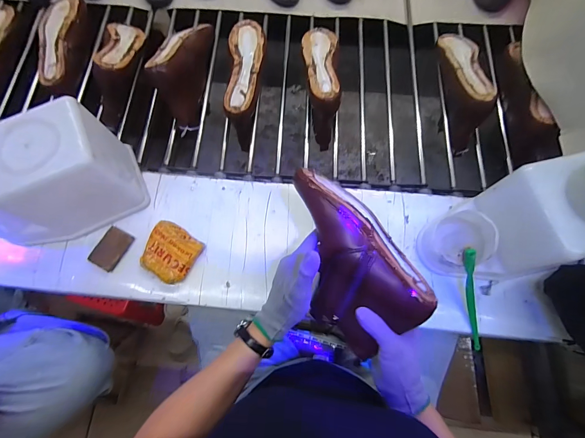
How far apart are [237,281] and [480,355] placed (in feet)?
2.644

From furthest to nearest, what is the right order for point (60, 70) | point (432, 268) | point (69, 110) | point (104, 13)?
1. point (104, 13)
2. point (60, 70)
3. point (432, 268)
4. point (69, 110)

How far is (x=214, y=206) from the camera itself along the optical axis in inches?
21.99

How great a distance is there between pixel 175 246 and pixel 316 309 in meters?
0.261

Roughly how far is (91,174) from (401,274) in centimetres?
44.6

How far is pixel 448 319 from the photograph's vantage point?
0.491m

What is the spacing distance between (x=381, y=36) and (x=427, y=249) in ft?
1.740

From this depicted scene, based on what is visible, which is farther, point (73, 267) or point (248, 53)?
point (248, 53)

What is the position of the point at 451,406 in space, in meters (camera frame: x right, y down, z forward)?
(0.451, 0.535, 0.862)

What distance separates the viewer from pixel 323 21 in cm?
74.0

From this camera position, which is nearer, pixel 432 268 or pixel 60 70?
pixel 432 268

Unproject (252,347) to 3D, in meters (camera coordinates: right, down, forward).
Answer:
(-0.049, 0.158, 0.373)

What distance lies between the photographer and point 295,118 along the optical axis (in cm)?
84.4

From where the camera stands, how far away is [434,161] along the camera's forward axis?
2.500 ft

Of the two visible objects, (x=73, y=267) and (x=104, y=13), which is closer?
(x=73, y=267)

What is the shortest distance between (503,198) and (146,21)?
87.6 cm

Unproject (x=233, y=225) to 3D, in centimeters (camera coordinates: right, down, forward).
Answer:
(-10.6, 1.2, 54.6)

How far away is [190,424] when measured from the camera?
1.102 ft

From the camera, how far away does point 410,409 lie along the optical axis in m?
0.349

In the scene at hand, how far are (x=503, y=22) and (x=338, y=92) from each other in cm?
46.8

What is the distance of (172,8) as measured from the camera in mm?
765

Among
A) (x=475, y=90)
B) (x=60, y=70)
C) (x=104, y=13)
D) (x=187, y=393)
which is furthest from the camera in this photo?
(x=104, y=13)

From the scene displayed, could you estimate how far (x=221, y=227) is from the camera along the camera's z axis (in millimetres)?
546
